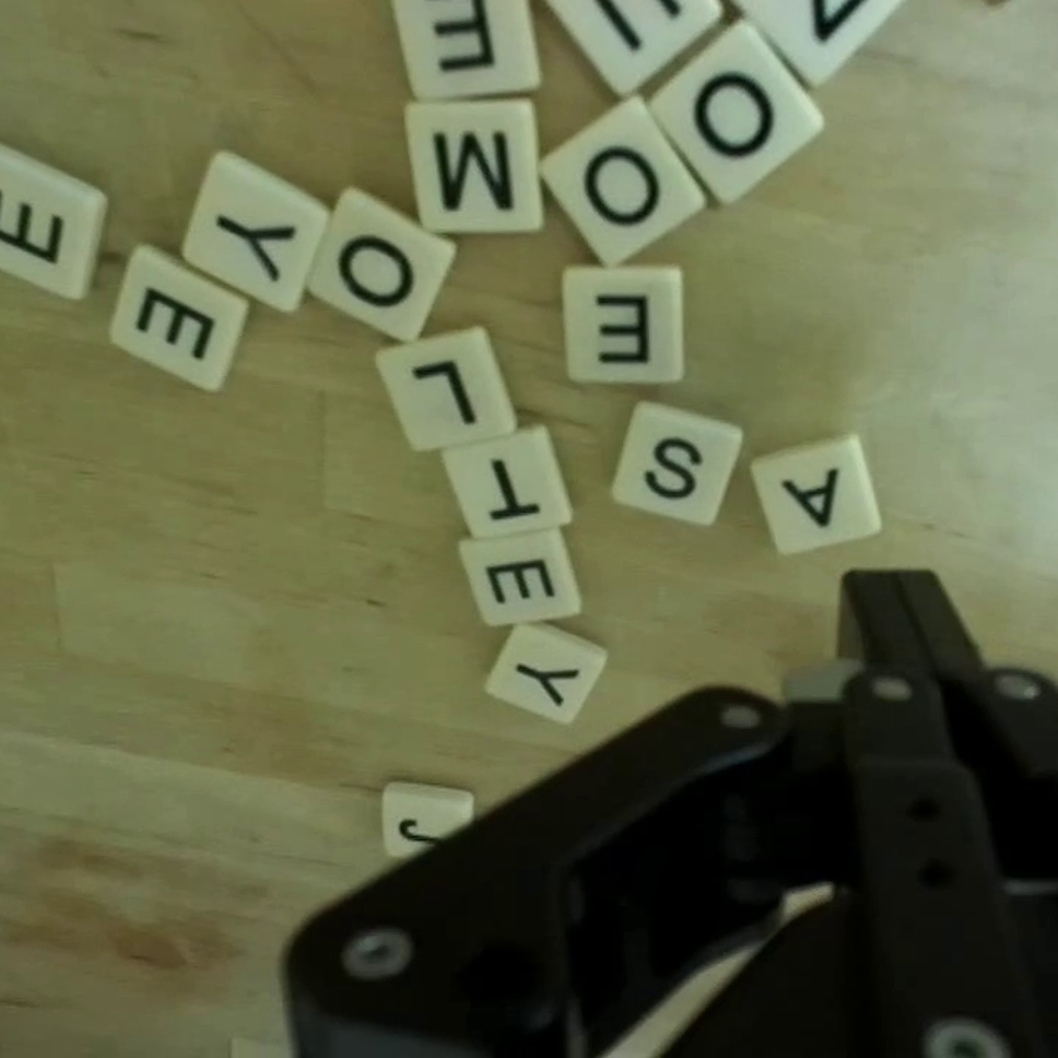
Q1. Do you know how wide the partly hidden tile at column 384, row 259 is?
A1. 1.9 centimetres

